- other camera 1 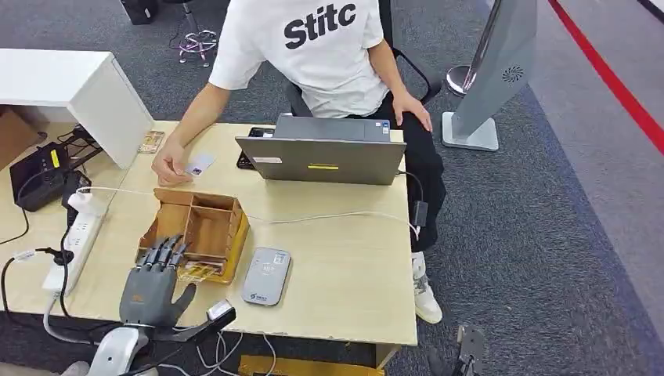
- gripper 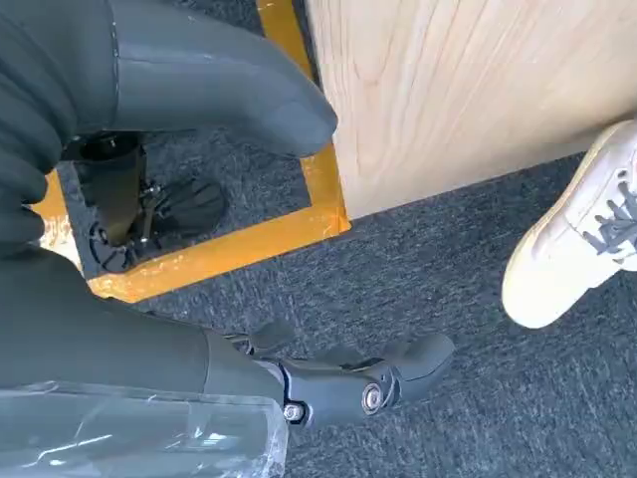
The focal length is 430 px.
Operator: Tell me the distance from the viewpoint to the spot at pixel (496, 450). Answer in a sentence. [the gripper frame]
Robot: The estimated depth of the spot at pixel (496, 450) from the camera is 654 mm.
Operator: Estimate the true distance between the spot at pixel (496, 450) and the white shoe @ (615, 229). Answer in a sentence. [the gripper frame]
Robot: In the real scene, the spot at pixel (496, 450) and the white shoe @ (615, 229) are separated by 412 mm, point to point.
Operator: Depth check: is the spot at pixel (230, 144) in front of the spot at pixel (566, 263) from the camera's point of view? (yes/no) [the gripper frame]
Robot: No.
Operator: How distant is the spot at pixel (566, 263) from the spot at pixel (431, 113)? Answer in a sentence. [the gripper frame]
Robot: In the real scene, the spot at pixel (431, 113) and the spot at pixel (566, 263) are separated by 242 mm, point to point.
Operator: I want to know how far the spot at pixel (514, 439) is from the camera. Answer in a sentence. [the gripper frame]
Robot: The spot at pixel (514, 439) is at a depth of 652 mm.
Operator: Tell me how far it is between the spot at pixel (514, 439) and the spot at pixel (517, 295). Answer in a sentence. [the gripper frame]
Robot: The distance from the spot at pixel (514, 439) to the spot at pixel (517, 295) is 316 mm.
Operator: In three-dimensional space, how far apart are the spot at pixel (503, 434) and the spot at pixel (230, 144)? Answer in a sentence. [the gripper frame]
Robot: The spot at pixel (230, 144) lies at a distance from the spot at pixel (503, 434) of about 674 mm.
